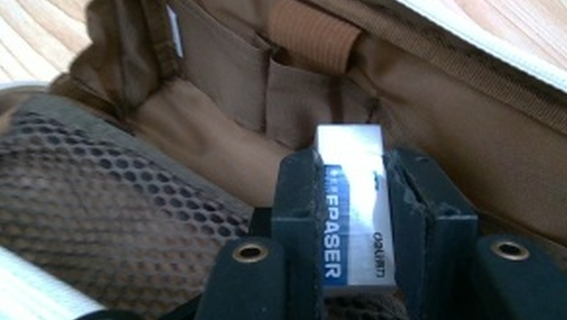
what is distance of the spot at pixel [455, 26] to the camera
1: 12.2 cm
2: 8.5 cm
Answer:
2
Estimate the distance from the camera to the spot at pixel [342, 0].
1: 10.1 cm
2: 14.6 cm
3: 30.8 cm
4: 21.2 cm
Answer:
1
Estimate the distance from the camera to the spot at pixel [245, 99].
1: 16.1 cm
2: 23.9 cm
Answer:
1
